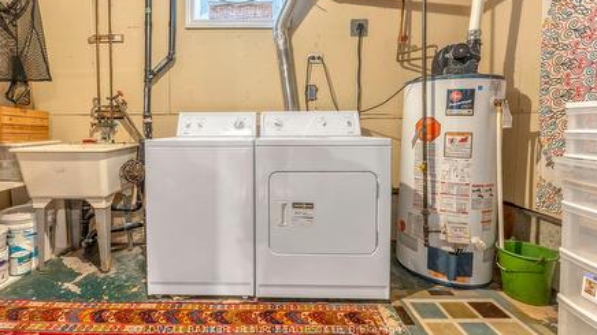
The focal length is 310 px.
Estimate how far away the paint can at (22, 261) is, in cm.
192.8
